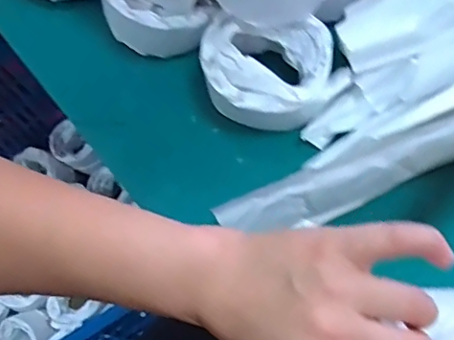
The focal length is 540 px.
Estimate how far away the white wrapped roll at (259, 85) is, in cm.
40.8
